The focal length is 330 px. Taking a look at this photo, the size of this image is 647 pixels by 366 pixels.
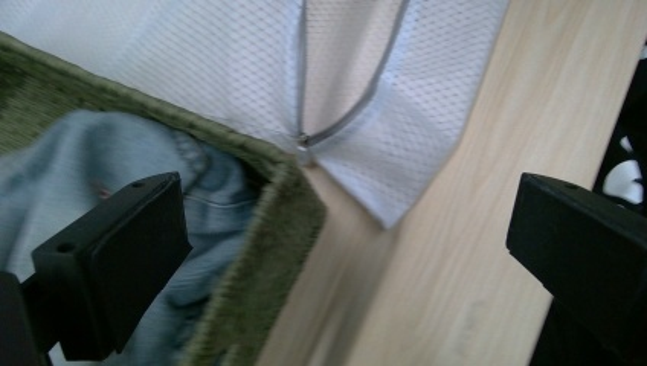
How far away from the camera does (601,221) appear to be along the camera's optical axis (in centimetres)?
6.5

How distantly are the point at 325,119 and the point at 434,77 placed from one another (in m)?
0.09

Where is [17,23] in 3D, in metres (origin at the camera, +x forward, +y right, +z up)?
(0.343, -0.318, 0.166)

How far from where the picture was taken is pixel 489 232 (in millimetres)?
230

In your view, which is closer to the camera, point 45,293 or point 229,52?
point 45,293

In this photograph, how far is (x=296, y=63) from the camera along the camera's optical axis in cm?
27.0

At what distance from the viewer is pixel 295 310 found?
0.780ft

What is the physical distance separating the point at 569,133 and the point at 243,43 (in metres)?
0.26

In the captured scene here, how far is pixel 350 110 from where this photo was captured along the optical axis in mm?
264

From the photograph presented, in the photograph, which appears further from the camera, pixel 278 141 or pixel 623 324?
pixel 278 141

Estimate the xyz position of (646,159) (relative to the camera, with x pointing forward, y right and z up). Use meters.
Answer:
(0.220, 0.216, 0.016)

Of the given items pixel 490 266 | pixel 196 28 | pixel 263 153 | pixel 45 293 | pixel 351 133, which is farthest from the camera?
pixel 196 28

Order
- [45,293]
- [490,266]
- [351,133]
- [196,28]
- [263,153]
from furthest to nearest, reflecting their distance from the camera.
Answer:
[196,28] → [351,133] → [490,266] → [263,153] → [45,293]

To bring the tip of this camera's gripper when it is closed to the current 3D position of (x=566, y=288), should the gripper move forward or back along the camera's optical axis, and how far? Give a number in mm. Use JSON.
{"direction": "back", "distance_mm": 37}

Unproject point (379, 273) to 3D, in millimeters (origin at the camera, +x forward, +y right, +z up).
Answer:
(235, 39, -64)

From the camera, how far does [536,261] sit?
8.4 cm

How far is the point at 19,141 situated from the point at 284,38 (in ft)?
0.89

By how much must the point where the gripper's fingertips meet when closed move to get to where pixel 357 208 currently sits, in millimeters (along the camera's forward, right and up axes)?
(136, 16, -17)

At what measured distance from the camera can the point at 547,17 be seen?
0.26 metres

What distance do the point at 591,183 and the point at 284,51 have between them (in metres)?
0.25

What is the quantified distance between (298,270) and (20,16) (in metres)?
0.40

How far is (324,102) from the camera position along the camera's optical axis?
0.27 meters

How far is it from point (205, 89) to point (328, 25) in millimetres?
122

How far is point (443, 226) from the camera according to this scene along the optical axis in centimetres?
23.5

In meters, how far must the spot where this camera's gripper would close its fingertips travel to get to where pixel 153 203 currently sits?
0.06

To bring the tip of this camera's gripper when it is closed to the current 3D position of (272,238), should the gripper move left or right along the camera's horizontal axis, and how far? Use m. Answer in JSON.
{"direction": "left", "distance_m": 0.034}

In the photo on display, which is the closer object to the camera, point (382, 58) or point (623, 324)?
point (623, 324)
